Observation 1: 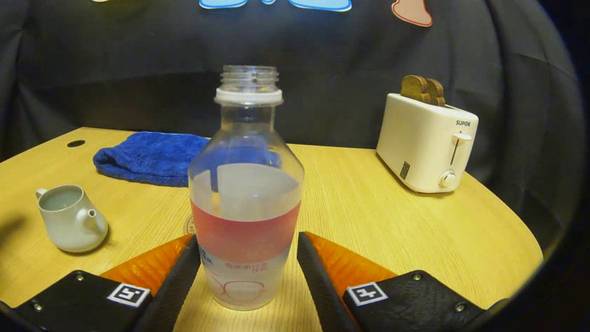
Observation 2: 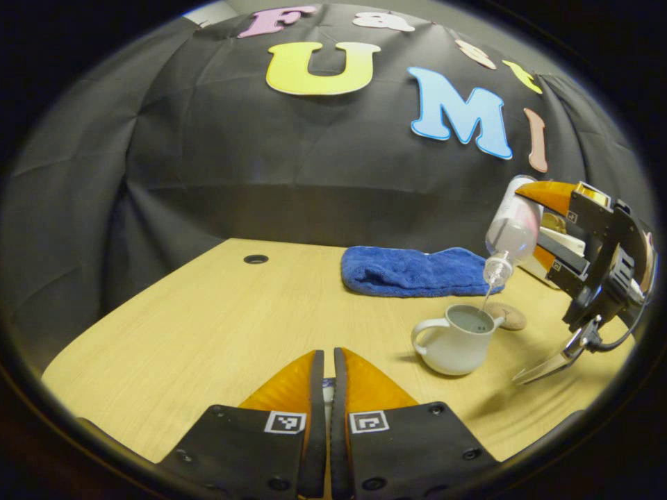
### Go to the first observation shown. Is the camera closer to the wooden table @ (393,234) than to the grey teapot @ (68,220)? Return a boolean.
false

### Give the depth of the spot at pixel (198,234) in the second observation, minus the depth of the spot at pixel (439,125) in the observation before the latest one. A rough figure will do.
289 mm

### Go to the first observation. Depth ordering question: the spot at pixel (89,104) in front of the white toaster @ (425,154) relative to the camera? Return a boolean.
false

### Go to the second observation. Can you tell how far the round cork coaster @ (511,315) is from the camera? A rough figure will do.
about 295 mm

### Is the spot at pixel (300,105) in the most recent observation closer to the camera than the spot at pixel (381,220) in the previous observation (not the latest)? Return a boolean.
false

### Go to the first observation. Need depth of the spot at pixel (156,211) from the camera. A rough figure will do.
about 257 mm

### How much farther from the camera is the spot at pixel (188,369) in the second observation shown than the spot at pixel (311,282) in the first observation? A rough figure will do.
49 mm

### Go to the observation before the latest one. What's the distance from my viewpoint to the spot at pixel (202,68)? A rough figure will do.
about 452 mm

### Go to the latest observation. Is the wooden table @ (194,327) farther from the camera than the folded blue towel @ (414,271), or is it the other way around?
the folded blue towel

